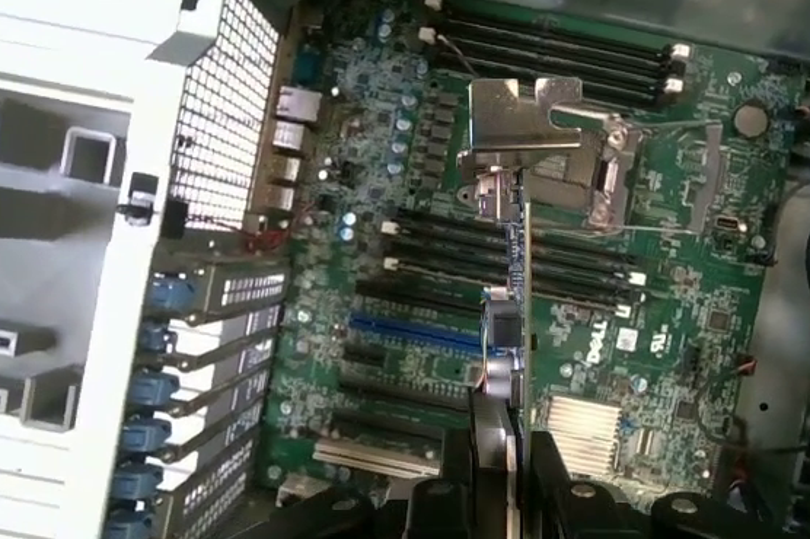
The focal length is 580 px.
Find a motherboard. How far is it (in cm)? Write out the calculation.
Pixel: (649, 273)
Edge pixels: (293, 231), (758, 296)
Size in the image = √((758 - 293)² + (296 - 231)²) = 470 px
Actual size ≈ 28.6 cm
Distance from the camera = focal length × actual size / size in the image = 580 × 28.6 / 470 = 35.3 cm
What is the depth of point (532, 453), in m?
0.130
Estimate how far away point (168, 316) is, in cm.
24.3
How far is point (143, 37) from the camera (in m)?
0.374
